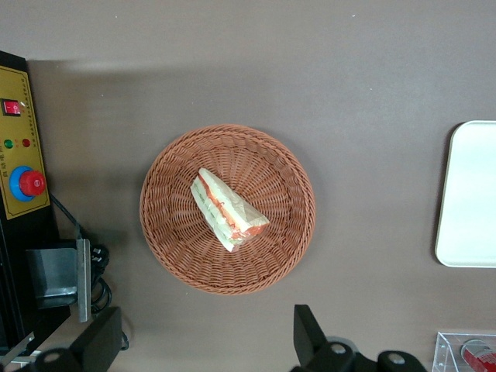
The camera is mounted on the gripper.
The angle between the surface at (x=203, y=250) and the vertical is 88 degrees.
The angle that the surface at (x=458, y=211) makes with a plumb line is 89 degrees.
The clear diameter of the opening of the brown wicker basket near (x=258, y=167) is 11in.
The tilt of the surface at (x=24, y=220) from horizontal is 86 degrees.
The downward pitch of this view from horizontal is 80 degrees.
